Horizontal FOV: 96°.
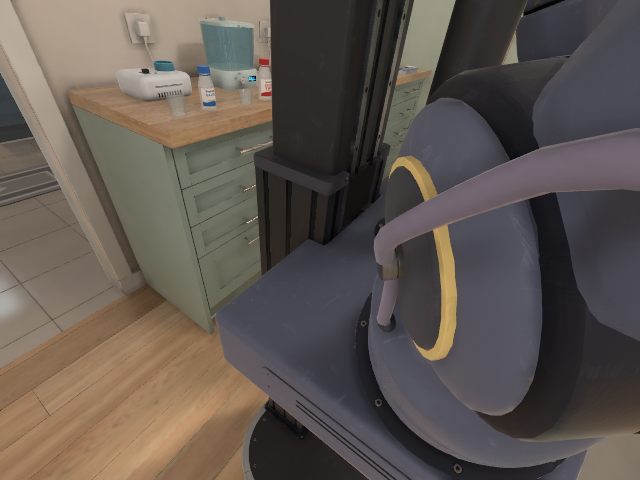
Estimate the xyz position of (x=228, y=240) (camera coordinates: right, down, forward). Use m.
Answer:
(-0.341, 0.002, 1.070)

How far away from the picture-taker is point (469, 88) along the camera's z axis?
0.239 ft

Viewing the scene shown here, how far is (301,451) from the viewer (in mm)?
715

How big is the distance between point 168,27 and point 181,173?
0.668 meters

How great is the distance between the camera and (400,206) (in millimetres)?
93

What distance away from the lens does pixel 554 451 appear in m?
0.135

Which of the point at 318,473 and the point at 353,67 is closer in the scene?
the point at 353,67

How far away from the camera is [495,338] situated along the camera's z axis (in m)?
0.060

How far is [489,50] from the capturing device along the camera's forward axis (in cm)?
22.6

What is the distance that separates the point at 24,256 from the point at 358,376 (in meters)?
2.008

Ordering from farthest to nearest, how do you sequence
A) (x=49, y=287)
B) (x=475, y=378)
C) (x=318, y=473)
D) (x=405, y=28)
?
1. (x=49, y=287)
2. (x=318, y=473)
3. (x=405, y=28)
4. (x=475, y=378)

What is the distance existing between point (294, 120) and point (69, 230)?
198.6cm

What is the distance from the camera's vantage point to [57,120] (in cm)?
89.1

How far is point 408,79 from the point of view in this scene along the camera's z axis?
1.794 m

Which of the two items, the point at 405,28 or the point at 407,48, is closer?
the point at 405,28

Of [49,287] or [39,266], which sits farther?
[39,266]

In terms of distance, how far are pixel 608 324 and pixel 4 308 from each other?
186.9 centimetres

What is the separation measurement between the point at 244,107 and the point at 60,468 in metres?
1.209

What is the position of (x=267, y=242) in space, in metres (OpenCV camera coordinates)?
(-0.078, 0.004, 0.425)

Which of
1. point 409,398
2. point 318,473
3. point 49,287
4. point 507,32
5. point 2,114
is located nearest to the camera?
point 409,398

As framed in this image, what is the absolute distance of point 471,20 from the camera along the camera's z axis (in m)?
0.220

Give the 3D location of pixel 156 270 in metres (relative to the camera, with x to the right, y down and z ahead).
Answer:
(-0.700, 0.131, 1.229)

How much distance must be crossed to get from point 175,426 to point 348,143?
3.578 ft
